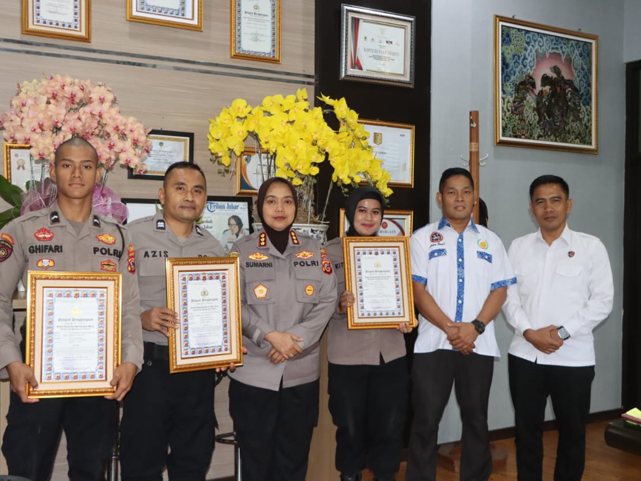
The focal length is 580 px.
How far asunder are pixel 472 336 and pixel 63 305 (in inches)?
72.1

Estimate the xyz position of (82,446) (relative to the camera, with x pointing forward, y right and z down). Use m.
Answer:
(2.15, -0.89, 0.77)

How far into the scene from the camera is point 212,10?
10.8 feet

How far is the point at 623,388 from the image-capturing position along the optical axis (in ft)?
16.0

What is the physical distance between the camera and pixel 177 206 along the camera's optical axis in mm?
2437

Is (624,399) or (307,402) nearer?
(307,402)

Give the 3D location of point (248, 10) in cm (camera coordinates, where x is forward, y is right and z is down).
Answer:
(334, -41, -133)

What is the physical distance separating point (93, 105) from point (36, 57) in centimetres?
73

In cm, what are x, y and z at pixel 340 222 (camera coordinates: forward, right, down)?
(357, 12, -11)

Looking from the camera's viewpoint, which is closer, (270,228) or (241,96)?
(270,228)

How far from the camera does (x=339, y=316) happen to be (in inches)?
111

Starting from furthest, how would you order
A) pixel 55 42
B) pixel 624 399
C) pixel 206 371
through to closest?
pixel 624 399
pixel 55 42
pixel 206 371

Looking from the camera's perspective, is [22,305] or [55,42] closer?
[22,305]

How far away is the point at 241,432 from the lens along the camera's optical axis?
252 cm

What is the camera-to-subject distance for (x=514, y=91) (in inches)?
169

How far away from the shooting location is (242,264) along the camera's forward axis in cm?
256

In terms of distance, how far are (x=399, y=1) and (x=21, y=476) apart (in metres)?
3.34

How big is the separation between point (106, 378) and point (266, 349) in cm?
71

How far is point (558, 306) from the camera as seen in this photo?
2.95 meters

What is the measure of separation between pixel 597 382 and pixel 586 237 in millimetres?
2263

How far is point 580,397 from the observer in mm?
2844

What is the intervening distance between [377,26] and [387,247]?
5.42ft

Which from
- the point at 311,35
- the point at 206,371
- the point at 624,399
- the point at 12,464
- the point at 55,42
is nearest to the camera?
the point at 12,464
